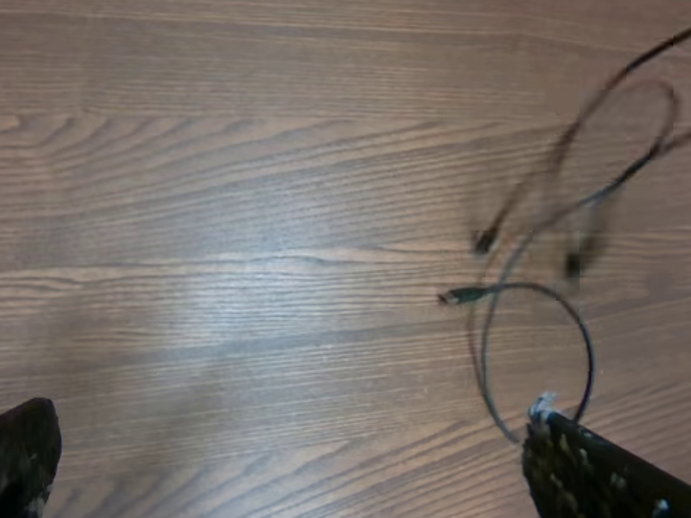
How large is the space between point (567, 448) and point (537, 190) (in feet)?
1.511

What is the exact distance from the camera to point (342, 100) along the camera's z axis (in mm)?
448

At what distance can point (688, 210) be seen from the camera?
575 mm

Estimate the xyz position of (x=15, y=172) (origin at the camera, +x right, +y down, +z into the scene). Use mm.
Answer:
(-254, -67, 343)

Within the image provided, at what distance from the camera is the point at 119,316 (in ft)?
1.160

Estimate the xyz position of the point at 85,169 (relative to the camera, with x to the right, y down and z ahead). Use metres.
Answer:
(-0.207, -0.072, 0.361)

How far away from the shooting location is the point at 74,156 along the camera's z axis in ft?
1.178

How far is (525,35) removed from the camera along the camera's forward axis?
0.536 meters

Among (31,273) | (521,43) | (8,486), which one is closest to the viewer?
(8,486)

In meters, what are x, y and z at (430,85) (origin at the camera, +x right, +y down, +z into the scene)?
(0.083, -0.172, 0.484)

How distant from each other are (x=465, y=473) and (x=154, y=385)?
28.0 centimetres

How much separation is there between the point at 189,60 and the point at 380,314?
27.8 cm

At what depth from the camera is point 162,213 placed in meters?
0.376

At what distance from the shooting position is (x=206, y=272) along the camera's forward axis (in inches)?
15.01

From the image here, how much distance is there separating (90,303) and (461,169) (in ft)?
1.170

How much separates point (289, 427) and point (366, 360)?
0.283 feet

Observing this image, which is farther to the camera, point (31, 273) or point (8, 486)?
point (31, 273)

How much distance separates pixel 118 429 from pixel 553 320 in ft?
1.338

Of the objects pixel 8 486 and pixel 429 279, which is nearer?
pixel 8 486

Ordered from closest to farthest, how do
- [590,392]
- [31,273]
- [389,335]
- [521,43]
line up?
[31,273], [389,335], [590,392], [521,43]

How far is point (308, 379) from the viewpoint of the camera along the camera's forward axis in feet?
1.303

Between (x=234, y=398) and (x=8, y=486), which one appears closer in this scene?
(x=8, y=486)

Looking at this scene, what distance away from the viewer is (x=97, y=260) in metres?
0.354
